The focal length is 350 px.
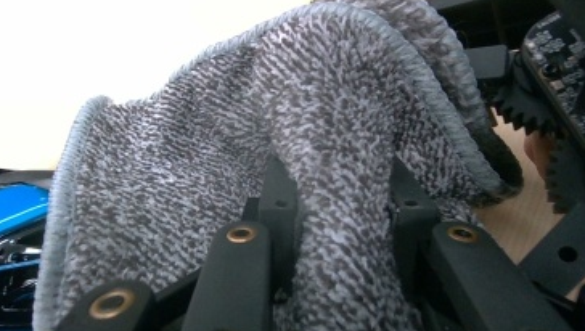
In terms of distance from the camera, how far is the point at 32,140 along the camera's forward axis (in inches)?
5.78

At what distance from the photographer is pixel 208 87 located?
0.103m

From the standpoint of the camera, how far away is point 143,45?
176 millimetres

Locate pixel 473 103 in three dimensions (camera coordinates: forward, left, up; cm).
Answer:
(8.2, -4.3, 1.5)

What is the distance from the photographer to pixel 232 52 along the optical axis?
3.90 inches

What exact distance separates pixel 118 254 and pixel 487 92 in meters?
0.098

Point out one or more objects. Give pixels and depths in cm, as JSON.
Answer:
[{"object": "circuit board", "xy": [579, 77], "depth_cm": 7.3}, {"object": "grey knitted cloth", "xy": [280, 100], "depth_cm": 8.6}]

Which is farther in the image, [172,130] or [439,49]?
[172,130]

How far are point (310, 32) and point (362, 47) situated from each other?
13mm

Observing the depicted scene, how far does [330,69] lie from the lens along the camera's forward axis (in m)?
0.082

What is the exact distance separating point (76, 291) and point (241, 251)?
0.148 feet

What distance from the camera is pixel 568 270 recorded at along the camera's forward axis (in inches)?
2.81

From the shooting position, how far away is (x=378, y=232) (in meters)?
0.072

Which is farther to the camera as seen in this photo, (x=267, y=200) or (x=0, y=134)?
(x=0, y=134)

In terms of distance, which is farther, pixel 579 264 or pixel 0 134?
pixel 0 134

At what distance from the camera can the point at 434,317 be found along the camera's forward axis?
68 millimetres

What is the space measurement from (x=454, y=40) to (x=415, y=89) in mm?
14

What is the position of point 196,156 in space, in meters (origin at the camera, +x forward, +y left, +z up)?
(0.102, 0.028, 0.003)
